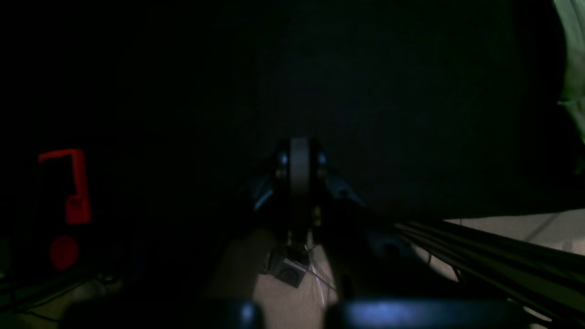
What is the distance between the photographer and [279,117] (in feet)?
0.61

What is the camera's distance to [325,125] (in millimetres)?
186

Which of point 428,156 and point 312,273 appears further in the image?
point 312,273

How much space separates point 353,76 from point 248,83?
8.0 cm

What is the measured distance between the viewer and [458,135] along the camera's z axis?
0.18 m

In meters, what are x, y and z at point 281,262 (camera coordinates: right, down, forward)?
(-0.058, 0.341, 0.885)

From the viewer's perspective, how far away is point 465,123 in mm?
184

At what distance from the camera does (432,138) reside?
0.605ft

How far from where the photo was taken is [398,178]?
184 millimetres

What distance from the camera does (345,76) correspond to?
0.19 metres

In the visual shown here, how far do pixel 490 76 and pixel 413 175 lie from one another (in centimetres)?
9.5

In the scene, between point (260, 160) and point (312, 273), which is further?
point (312, 273)

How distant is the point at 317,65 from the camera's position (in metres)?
0.19

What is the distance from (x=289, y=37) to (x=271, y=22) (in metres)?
0.02

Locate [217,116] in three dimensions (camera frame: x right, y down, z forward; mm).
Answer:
(-61, -39, 189)

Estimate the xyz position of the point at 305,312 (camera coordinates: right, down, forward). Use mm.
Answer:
(29, 518, 880)

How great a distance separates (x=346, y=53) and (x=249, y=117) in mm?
88

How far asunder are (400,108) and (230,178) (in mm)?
138

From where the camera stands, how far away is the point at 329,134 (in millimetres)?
186

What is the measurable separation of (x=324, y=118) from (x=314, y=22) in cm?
7.5

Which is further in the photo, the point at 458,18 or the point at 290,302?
the point at 290,302
